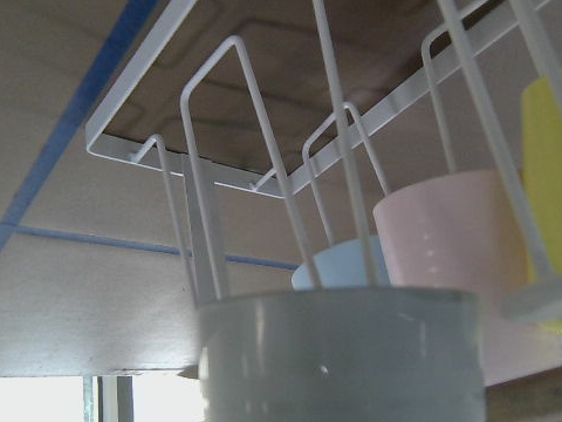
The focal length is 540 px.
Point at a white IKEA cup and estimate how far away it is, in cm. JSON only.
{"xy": [344, 394], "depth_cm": 11.0}
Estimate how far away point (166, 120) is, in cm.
27.9
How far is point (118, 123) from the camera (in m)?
0.276
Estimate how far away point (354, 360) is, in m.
0.111
